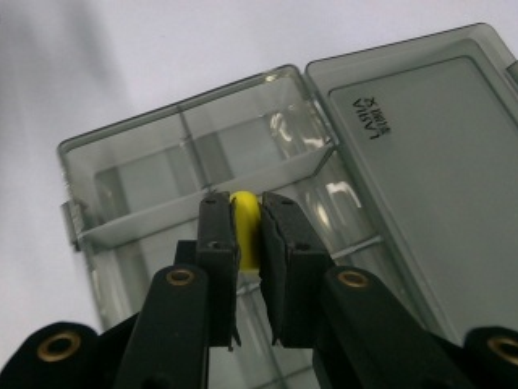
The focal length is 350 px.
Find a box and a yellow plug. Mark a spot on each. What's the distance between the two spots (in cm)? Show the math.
Box: pixel (392, 136), depth ~ 19.9 cm
Yellow plug: pixel (245, 200), depth ~ 9.5 cm
Difference across the image ~ 10.1 cm
Depth difference = 19.9 - 9.5 = 10.4 cm
Distance = sqrt(difference across the image**2 + depth difference**2) = sqrt(10.1**2 + 10.4**2) = 14.5 cm
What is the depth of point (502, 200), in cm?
19.5
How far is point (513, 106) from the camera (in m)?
0.209
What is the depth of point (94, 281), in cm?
18.4
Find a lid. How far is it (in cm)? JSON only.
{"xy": [437, 109], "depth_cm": 20.9}
